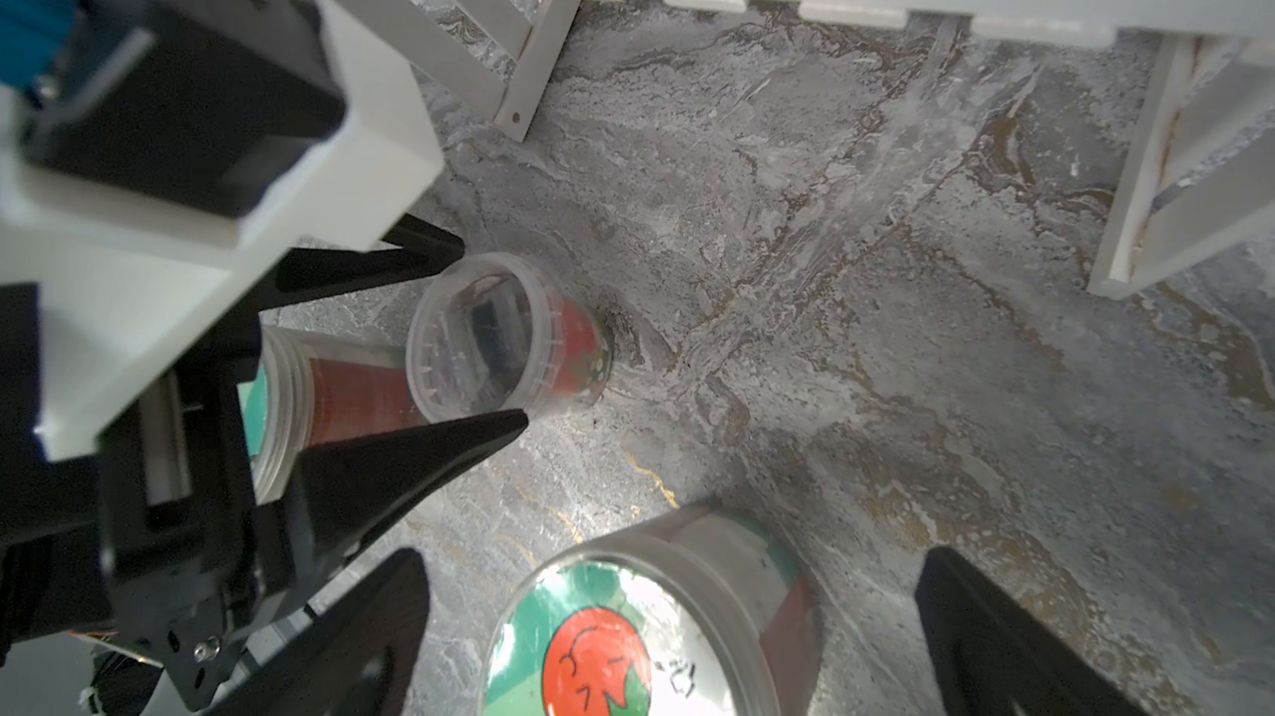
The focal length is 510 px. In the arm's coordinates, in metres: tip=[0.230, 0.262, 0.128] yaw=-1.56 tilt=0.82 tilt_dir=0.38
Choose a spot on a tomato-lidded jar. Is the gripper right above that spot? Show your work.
Tomato-lidded jar: at (644, 655)
Going straight down, the gripper lands at: (792, 512)
Gap right in the picture ≈ -0.024 m
Gap up in the picture ≈ -0.025 m
Picture right, in the arm's axes = (cos(yaw), sin(yaw)) = (cos(-1.56), sin(-1.56)) = (0.011, -1.000)
Picture up, in the arm's axes = (-sin(yaw), cos(yaw)) = (1.000, 0.011)
Move = gap right · picture right + gap up · picture up = -0.024 · (0.011, -1.000) + (-0.025) · (1.000, 0.011) = (-0.025, 0.024) m
Goal = tip + move = (0.230, 0.262) + (-0.025, 0.024) = (0.205, 0.286) m
Length of the move = √((-0.025)² + 0.024²) = 0.035 m
Lined up (within 0.02 m)? 0.035 ≥ 0.02, so no
